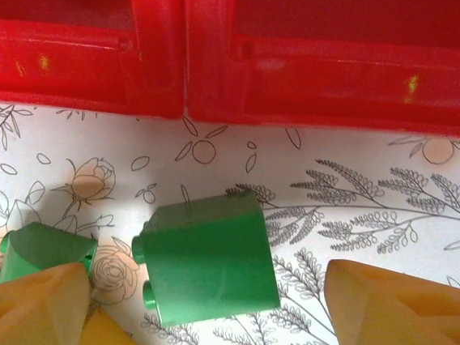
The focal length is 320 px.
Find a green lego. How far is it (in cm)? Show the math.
Location: (205, 252)
Opposite edges: (148, 270), (269, 248)
Apparent size = sqrt((269 - 148)^2 + (270 - 248)^2) = 123 px
Actual size ≈ 3.8 cm
Distance from the camera = focal length * actual size / apparent size = 320 * 3.8 / 123 = 9.9 cm
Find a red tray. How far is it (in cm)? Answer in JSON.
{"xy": [100, 48], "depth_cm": 7.8}
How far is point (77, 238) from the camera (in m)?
0.127
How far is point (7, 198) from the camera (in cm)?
13.0
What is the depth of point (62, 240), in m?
0.122
